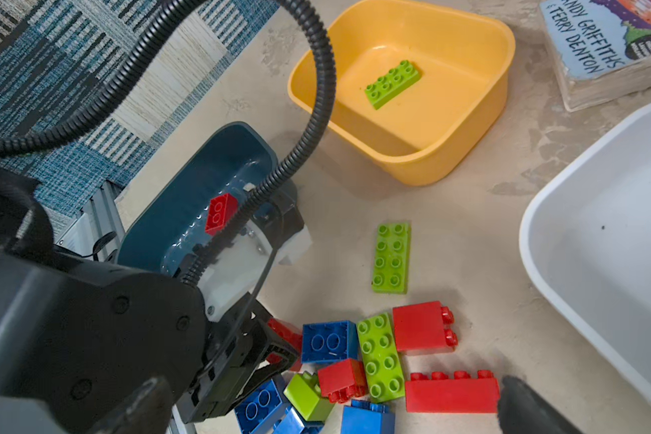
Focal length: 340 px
Input: Swiping the red lego at pixel [422, 332] toward the gripper: left or right, from the camera's view?
Output: left
Input: Which gripper side, right or left, should face away from the red lego at pixel [422, 332] for a sideways push, as the camera sees it?
Output: left
